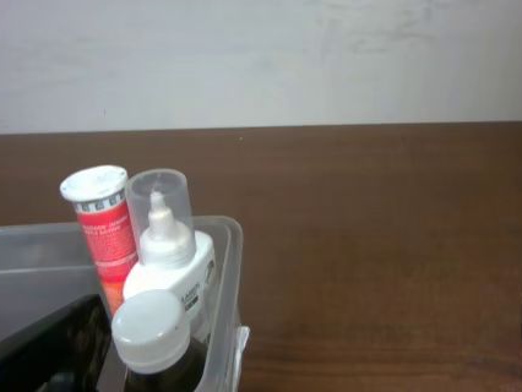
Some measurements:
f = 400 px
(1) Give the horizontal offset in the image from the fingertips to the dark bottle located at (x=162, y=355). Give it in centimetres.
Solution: 5.6 cm to the left
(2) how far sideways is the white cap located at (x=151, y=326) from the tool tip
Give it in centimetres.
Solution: 6.1 cm to the left
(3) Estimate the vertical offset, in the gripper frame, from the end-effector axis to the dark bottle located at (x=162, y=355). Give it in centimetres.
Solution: 6.4 cm down
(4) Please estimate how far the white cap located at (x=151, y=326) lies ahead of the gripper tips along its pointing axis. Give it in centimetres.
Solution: 4.9 cm
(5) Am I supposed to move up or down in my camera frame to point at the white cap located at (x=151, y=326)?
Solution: down
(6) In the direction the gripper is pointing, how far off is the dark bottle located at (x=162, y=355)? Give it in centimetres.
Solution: 4.3 cm
